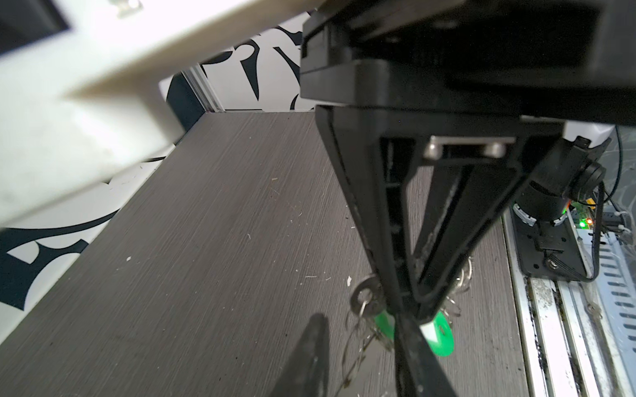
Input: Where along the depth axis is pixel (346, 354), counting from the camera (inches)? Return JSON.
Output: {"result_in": 13.7}
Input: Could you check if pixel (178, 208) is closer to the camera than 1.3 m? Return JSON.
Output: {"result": true}
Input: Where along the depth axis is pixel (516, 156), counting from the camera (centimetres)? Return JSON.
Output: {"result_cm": 7.1}
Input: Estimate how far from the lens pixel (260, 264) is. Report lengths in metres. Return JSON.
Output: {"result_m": 0.458}
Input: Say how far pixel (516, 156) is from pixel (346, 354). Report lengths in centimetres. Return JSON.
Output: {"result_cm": 33.1}
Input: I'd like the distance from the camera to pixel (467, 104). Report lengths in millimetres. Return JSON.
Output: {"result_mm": 60}
